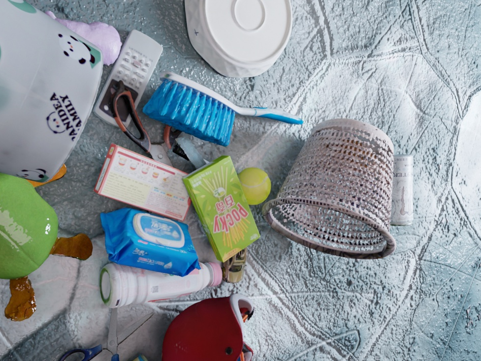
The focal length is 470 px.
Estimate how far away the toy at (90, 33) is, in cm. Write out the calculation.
Opposite edges: (48, 11), (110, 64)
Physical size parallel to the image plane ~ 11.9 cm
Size in the image = sqrt((110 - 48)**2 + (64 - 11)**2) = 82 px
Depth = focal length * physical size / size in the image = 470 * 11.9 / 82 = 68.2 cm
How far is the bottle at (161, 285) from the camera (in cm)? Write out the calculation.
Opposite edges: (99, 283), (220, 283)
Physical size parallel to the image plane ~ 19.4 cm
Size in the image = 220 - 99 = 121 px
Depth = focal length * physical size / size in the image = 470 * 19.4 / 121 = 75.4 cm
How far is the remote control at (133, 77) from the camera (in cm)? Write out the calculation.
Opposite edges: (148, 36), (108, 123)
Physical size parallel to the image plane ~ 14.9 cm
Size in the image = sqrt((148 - 108)**2 + (123 - 36)**2) = 96 px
Depth = focal length * physical size / size in the image = 470 * 14.9 / 96 = 72.9 cm
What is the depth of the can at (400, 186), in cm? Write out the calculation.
Opposite edges: (401, 154), (401, 225)
Physical size parallel to the image plane ~ 14.8 cm
Size in the image = 225 - 154 = 71 px
Depth = focal length * physical size / size in the image = 470 * 14.8 / 71 = 98.0 cm
